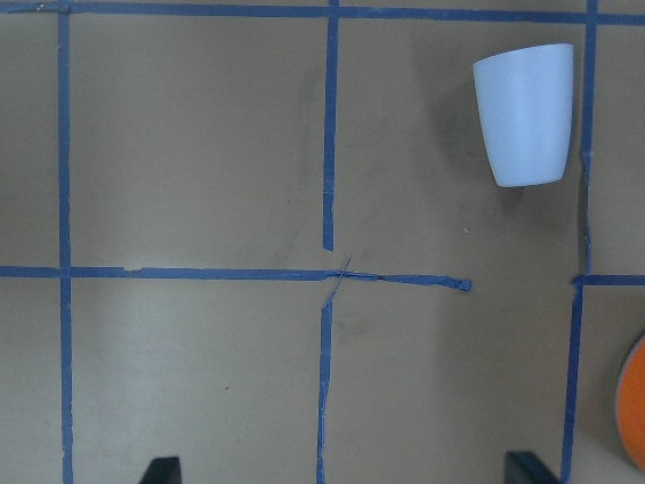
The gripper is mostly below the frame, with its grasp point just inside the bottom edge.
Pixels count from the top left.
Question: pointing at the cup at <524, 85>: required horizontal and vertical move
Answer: 163 mm to the right and 181 mm up

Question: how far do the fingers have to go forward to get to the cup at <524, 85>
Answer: 281 mm

